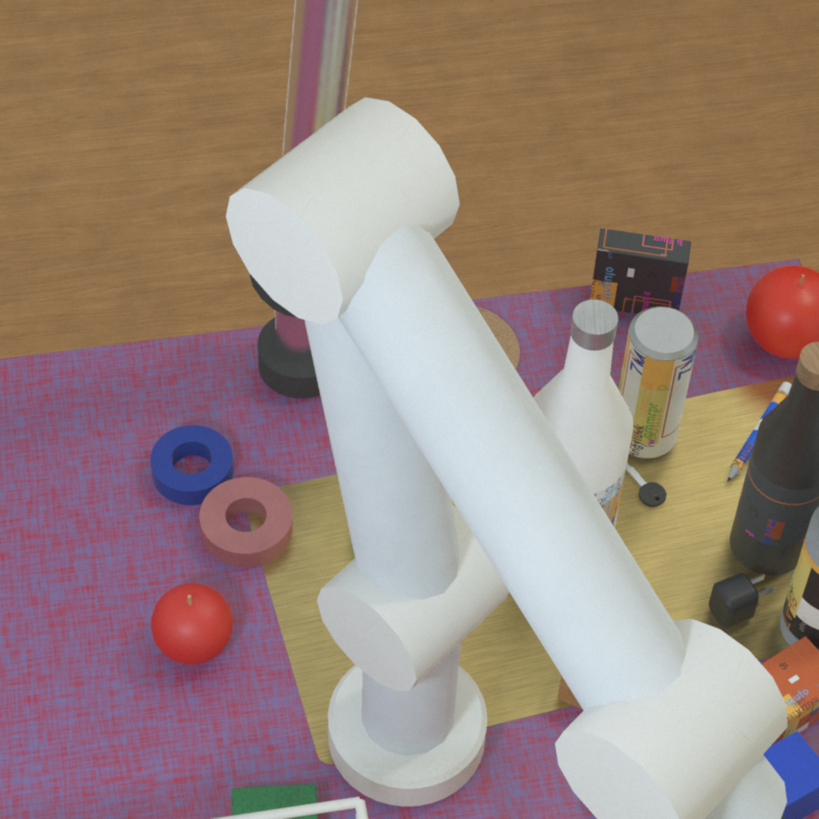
- The can width in m? Format: JSON
- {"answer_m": 0.05}
- Tell me if the roll of tape @ (182, 448) would slide into a 0.1 m opening without touching the sides. Format: JSON
- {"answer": true}
- I'd like to know the distance between the roll of tape @ (182, 448) and the box @ (639, 270). In m, please. Format: JSON
- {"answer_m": 0.40}
